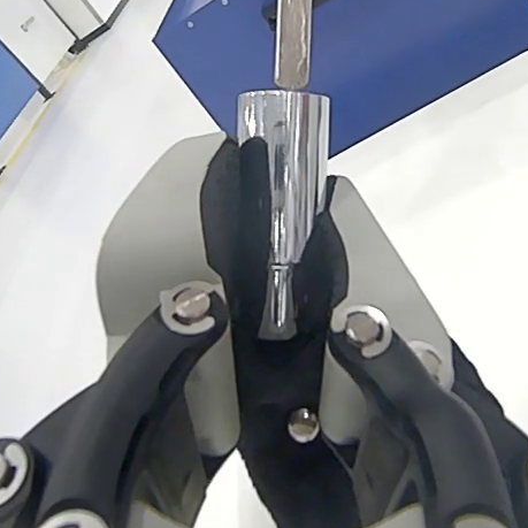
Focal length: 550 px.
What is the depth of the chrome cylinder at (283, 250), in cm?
10.6
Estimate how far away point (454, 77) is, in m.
0.667
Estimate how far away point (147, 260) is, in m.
0.089
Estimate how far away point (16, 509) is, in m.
0.068
